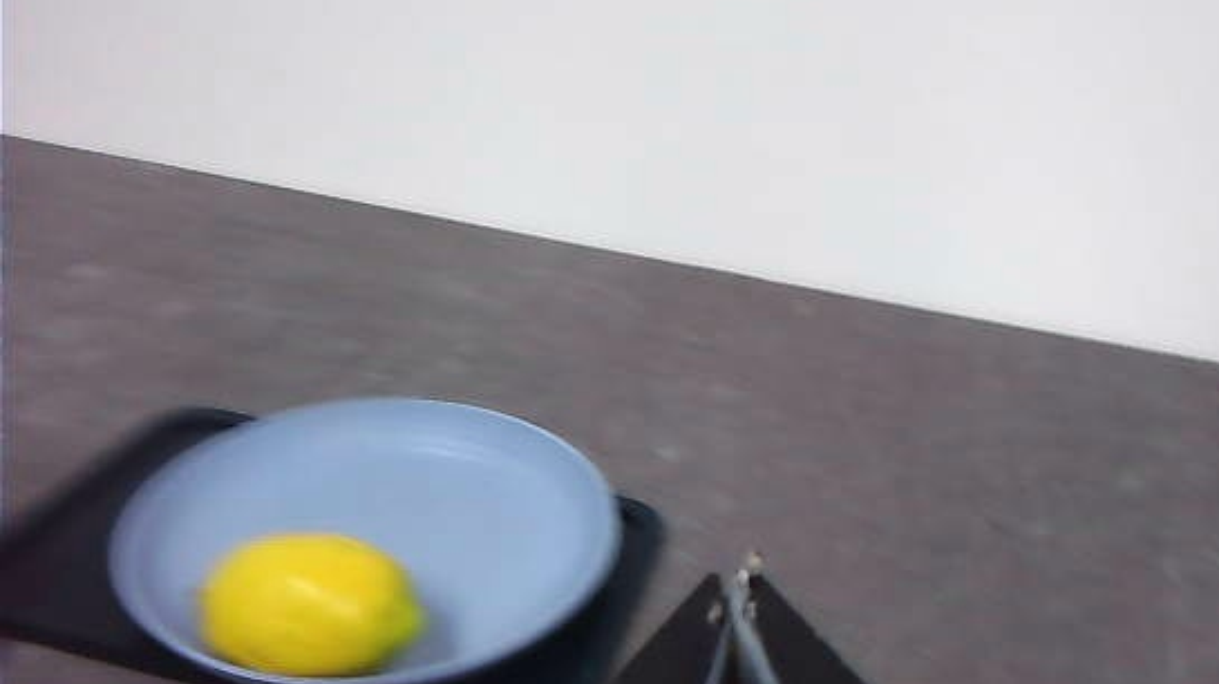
The span of the lemon located at (305, 602) from edge to edge is 0.050 meters.
The plate located at (482, 501) appears at a camera distance of 0.485 meters.
